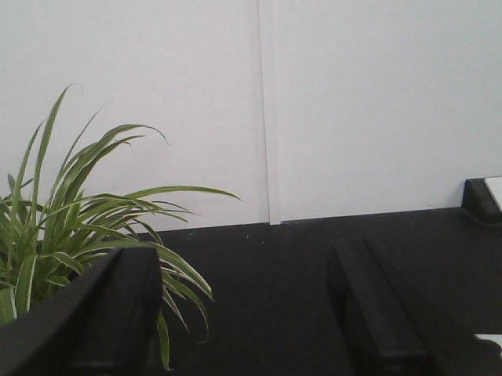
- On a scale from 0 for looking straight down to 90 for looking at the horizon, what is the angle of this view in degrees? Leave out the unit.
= 67
